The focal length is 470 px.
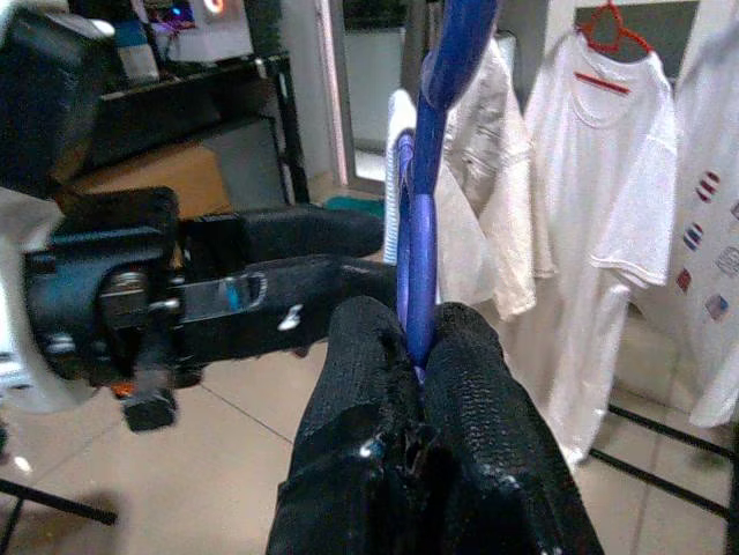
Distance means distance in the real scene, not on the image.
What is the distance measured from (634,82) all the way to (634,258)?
227 millimetres

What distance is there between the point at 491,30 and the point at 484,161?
72.6cm

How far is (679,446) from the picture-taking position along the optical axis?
3.044ft

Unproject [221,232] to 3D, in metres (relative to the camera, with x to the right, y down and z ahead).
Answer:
(-0.053, -0.014, 0.168)

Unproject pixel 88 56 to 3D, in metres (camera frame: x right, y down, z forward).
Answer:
(-0.070, -0.054, 0.117)

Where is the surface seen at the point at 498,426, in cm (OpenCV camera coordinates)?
(1.7, 2.0, 6.0)

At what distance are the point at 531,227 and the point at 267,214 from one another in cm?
62.7

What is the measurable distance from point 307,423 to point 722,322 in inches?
33.09

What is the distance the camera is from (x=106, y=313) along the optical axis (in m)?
0.127

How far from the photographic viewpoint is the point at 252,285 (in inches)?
5.24

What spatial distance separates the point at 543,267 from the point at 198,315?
2.320ft

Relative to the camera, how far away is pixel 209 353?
0.452ft

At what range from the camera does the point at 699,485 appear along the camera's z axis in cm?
87.3

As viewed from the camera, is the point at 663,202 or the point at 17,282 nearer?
the point at 17,282

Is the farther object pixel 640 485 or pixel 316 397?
pixel 640 485

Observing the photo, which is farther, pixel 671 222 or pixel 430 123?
pixel 671 222

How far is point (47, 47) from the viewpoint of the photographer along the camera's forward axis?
0.362ft

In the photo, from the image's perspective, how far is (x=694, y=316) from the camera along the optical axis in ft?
2.477

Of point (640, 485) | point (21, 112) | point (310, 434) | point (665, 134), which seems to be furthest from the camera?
point (640, 485)

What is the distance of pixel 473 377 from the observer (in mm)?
68

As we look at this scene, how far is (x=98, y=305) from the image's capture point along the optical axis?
126 millimetres

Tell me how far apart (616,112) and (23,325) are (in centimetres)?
70.4

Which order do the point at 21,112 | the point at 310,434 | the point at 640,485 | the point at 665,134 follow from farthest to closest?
1. the point at 640,485
2. the point at 665,134
3. the point at 21,112
4. the point at 310,434
